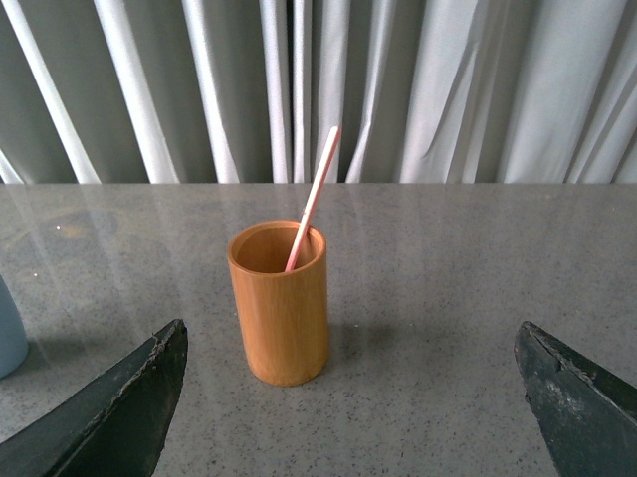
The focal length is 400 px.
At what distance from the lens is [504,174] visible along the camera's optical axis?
70.9 cm

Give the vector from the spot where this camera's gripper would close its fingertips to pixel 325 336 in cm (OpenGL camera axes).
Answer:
(-0.1, -6.4, -26.6)

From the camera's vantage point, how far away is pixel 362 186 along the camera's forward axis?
0.70 metres

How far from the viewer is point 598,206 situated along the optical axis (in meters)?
0.63

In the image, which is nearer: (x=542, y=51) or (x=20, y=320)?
(x=20, y=320)

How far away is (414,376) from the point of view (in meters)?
0.37

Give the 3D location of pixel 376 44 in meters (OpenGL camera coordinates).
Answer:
(0.084, 0.288, -0.571)

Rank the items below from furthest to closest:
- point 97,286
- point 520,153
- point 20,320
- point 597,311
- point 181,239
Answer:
point 520,153
point 181,239
point 97,286
point 597,311
point 20,320

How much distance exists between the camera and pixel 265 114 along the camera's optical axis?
67.3 cm

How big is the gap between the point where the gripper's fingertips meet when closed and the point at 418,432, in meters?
0.27

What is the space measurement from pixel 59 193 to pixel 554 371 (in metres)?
0.81

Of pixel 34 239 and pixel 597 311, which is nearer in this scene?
pixel 597 311

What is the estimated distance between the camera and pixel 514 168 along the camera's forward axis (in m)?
0.69

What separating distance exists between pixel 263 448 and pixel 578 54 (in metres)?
0.65

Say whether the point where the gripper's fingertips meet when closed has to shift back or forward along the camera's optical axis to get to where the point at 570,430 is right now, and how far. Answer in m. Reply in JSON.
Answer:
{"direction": "back", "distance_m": 0.020}

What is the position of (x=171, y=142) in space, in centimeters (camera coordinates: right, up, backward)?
(-25.4, 17.4, -68.3)

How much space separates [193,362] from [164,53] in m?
0.49

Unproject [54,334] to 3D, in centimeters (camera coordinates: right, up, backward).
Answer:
(-28.3, -9.8, -42.0)

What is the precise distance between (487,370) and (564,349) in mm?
320

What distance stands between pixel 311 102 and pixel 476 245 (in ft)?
1.11

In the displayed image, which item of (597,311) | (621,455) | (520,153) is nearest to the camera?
(621,455)

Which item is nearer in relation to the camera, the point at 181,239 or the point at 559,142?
the point at 181,239

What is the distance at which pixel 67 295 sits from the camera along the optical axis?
0.47 m

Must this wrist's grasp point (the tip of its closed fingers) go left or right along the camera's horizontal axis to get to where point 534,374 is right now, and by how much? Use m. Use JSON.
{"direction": "right", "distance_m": 0.043}

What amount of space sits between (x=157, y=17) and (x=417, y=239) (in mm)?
512

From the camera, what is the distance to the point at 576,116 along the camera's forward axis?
609 millimetres

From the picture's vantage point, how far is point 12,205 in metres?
0.67
